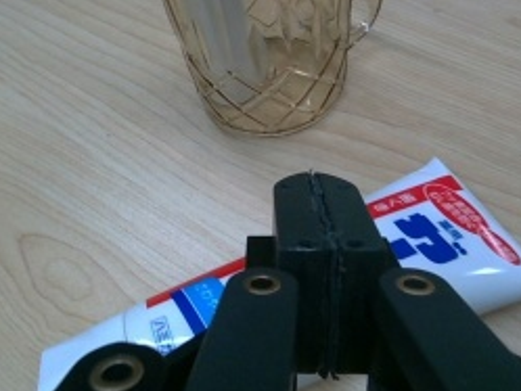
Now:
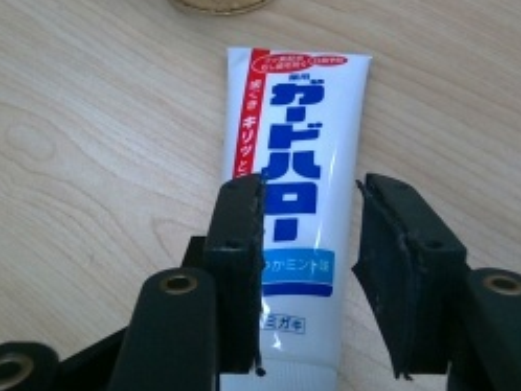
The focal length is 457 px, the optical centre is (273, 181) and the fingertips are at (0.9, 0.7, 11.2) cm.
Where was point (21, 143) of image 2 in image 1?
[59, 280]
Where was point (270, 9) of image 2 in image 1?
[320, 127]
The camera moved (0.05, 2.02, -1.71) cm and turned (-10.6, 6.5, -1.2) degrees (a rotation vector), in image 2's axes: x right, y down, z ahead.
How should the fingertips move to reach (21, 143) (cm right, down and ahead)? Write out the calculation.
In image 1: (59, 280)
Lens distortion: small
With the camera's turn undone = (59, 280) rotated by (10.6, -6.5, 1.2) degrees = (-4, 192)
Shift in y = 192 - 143 = 49 px
Pixels from centre = 192 - 181 = 11 px
Depth = (focal length · move down - pixels from centre · move ahead) / shift = (457 · 2.02 - 11 · (-1.71)) / 49 = (923.14 - (-18.81)) / 49 = 941.95 / 49 = 19.2 cm
Right of the camera = (x - centre x) · depth / focal length = (21 - 273) · 19.2 / 457 = -10.6 cm
Down from the camera = (y - centre y) · depth / focal length = (143 - 181) · 19.2 / 457 = -1.6 cm
From the fingertips = (right, down, depth) - fingertips = (-10.6, -1.6, 19.2) - (0.9, 0.7, 11.2) = (-11.5, -2.3, 8.0) cm
Is that point where the fingertips would close? no
